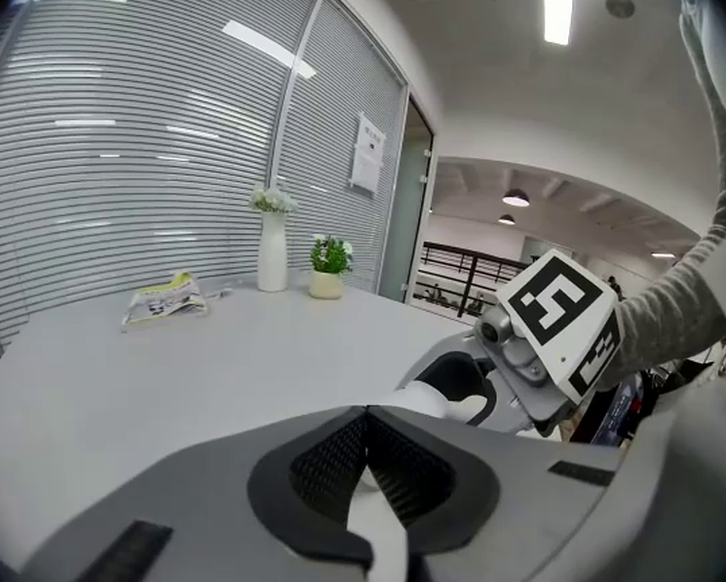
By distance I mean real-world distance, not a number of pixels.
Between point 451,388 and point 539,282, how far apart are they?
13.4 centimetres

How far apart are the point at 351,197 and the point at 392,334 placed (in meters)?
1.119

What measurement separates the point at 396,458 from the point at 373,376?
0.756ft

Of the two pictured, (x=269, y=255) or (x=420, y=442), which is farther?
(x=269, y=255)

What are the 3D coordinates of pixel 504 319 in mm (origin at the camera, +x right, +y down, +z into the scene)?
(104, 20, 130)

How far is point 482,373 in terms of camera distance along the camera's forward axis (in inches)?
6.11

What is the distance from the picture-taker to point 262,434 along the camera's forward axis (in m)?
0.064

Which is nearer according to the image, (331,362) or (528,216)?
(331,362)

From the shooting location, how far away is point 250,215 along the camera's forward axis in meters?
0.776

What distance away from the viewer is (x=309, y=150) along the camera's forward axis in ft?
2.977

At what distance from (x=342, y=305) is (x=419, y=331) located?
22.7 cm

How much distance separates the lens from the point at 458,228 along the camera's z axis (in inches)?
190.82

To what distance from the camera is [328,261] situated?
0.596 m

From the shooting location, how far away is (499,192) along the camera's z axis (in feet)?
13.015

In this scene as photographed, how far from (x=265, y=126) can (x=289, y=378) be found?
977 millimetres

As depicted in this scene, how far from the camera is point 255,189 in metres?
0.508

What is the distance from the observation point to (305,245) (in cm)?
108.2

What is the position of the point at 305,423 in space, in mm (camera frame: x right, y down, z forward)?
(-26, 59, 79)

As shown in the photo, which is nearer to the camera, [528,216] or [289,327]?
[289,327]

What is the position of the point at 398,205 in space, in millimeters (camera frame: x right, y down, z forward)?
(458, -1105, 2507)

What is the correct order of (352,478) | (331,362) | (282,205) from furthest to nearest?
(282,205)
(331,362)
(352,478)

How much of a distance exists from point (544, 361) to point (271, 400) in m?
0.274

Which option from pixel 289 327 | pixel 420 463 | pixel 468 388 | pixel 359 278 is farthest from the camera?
pixel 359 278
